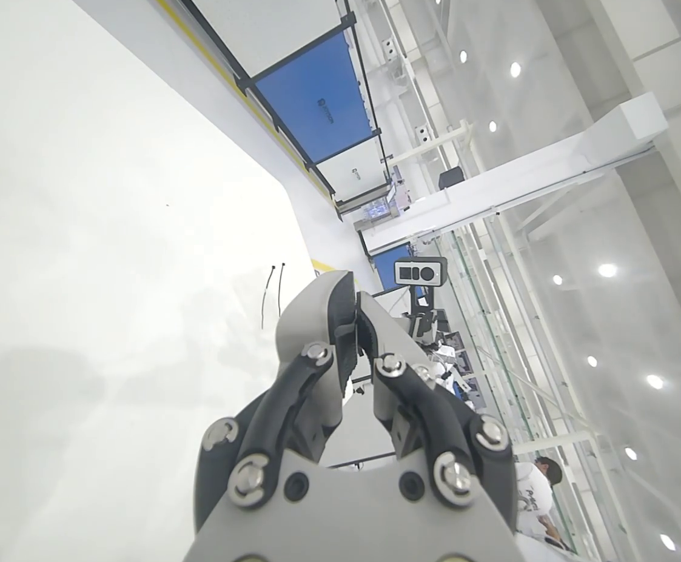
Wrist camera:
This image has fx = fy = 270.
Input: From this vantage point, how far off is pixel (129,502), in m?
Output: 0.202 meters
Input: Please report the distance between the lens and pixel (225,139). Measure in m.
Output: 0.502 meters
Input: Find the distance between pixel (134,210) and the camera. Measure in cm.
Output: 28.0 centimeters
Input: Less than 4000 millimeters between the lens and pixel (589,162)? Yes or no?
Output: Yes
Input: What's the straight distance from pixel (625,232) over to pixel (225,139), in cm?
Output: 402.4 centimeters
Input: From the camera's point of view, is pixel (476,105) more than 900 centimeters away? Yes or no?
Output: No
